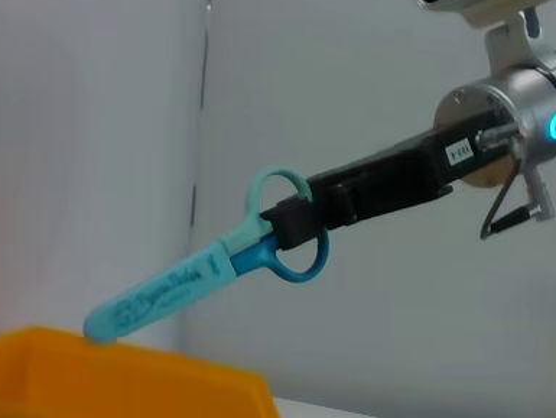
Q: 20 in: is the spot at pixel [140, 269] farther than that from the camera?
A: Yes
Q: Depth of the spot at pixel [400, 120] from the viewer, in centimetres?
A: Roughly 86.5 cm.
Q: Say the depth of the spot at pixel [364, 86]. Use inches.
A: I'd say 34.4 in.
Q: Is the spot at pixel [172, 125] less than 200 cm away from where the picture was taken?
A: Yes
